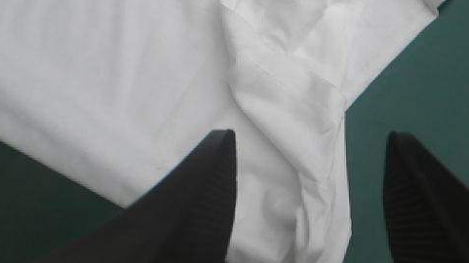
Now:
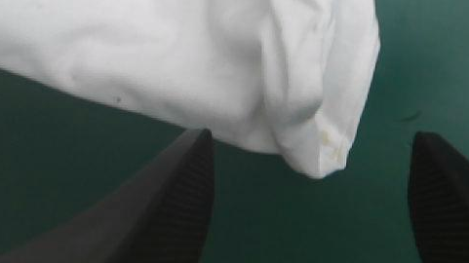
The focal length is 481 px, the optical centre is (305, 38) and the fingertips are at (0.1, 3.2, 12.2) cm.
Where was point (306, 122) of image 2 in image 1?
out of view
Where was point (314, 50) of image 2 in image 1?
[322, 223]
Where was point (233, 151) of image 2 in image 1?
out of view
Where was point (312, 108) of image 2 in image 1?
[319, 254]
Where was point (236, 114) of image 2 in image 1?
[274, 259]
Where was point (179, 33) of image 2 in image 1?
[247, 213]
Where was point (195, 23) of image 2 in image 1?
[258, 207]
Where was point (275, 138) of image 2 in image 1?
out of view
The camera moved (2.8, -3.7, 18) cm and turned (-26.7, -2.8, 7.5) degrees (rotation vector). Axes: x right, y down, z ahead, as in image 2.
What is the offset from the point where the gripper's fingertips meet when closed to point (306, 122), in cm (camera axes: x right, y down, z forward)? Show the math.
Match in image 1: out of view, so can't triangulate
Depth: about 14.7 cm
Right of the camera = (x - centre x) * depth / focal length = (306 - 305) * 14.7 / 481 = 0.0 cm
Down from the camera = (y - centre y) * depth / focal length = (122 - 38) * 14.7 / 481 = 2.6 cm
Offset = (right, down, depth) - fingertips = (0.0, 2.6, 14.7) - (0.1, 3.2, 12.2) = (-0.1, -0.6, 2.5) cm
Would the fingertips close on that exact spot? no
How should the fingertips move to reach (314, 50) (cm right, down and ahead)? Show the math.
Match in image 1: (322, 223)
Lens distortion: small
Without the rotation = (322, 223) rotated by (26.7, 2.8, -7.5) degrees = (352, -14)
Disparity in y = -14 - 50 = -64 px
Pixels from centre = -14 - 38 = -52 px
Depth = (focal length * move down - pixels from centre * move ahead) / disparity = (481 * (-3.7) - (-52) * 18) / (-64) = (-1779.7 - (-936)) / (-64) = -843.7 / (-64) = 13.2 cm
Right of the camera = (x - centre x) * depth / focal length = (314 - 305) * 13.2 / 481 = 0.2 cm
Down from the camera = (y - centre y) * depth / focal length = (50 - 38) * 13.2 / 481 = 0.3 cm
Offset = (right, down, depth) - fingertips = (0.2, 0.3, 13.2) - (0.1, 3.2, 12.2) = (0.1, -2.9, 1.0) cm
Would the fingertips close on that exact spot? no
